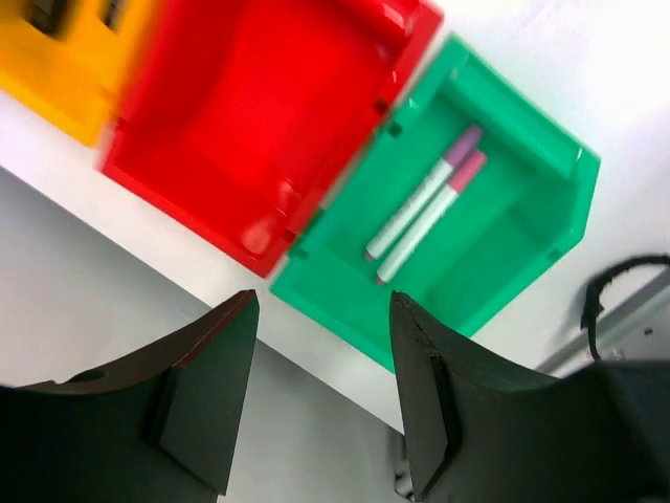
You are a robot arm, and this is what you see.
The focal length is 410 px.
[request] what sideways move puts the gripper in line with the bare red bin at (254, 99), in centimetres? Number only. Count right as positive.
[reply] -5.1
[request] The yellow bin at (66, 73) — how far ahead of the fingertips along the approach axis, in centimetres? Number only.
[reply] 18.5
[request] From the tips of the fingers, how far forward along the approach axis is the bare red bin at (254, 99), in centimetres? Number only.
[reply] 18.5
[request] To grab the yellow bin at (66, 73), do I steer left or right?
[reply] left
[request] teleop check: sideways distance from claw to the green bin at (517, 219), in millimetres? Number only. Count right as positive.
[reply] 126
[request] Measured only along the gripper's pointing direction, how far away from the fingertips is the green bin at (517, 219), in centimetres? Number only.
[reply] 10.8
